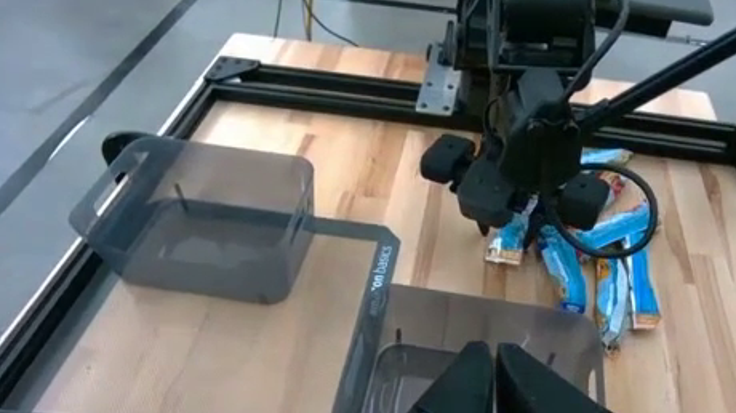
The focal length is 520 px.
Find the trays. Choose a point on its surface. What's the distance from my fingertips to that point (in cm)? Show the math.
Where the fingertips would meet: at (494, 364), depth ≈ 11.0 cm
Trays: at (204, 221), depth ≈ 57.1 cm
Ahead = object depth - fingertip depth = 57.1 - 11.0 = 46.1 cm
Right of the fingertips ≈ -27.8 cm
Down from the fingertips ≈ -7.7 cm
Distance = √(ahead² + right² + down²) = √(46.1² + (-27.8)² + (-7.7)²) = 54.4 cm
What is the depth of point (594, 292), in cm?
54.6
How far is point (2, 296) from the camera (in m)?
1.50
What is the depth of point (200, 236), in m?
0.56
